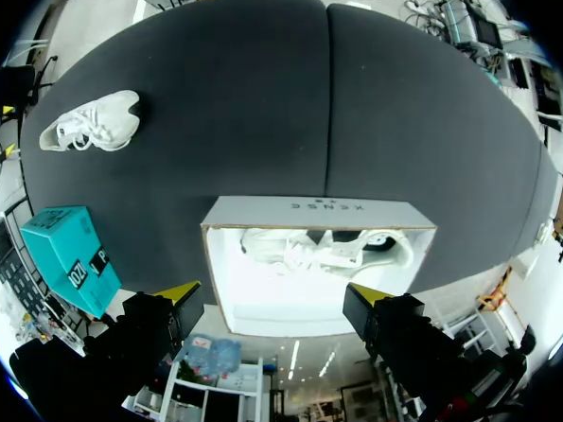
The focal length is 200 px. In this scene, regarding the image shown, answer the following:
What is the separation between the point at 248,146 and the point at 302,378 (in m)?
3.73

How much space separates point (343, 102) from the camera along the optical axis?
0.28m

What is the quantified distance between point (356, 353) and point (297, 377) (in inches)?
43.25

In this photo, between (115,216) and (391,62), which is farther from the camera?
(115,216)

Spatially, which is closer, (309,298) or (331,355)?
(309,298)

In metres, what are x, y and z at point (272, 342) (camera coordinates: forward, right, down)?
(1.933, -0.098, 1.513)

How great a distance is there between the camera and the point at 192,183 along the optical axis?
1.087 feet

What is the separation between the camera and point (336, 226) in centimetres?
25.9

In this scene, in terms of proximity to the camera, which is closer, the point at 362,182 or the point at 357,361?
the point at 362,182

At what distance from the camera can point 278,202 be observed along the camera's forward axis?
322mm

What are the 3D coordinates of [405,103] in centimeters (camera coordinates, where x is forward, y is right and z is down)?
(27.1, 22.5, -19.4)

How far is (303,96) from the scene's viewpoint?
0.28 meters

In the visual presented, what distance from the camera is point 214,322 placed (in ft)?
5.82

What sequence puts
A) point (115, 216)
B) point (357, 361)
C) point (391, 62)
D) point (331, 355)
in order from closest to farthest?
1. point (391, 62)
2. point (115, 216)
3. point (331, 355)
4. point (357, 361)

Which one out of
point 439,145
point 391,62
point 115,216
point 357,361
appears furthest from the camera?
point 357,361

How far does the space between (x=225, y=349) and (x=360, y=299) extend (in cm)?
233.1

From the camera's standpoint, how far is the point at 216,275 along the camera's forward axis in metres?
0.31

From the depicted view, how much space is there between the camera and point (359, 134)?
0.30 meters

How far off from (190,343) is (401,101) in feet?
8.39

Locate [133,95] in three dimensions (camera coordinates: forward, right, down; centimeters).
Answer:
(21.8, -23.9, -19.2)

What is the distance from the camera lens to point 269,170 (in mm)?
327

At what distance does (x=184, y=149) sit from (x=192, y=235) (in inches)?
6.79

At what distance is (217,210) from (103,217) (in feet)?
1.17
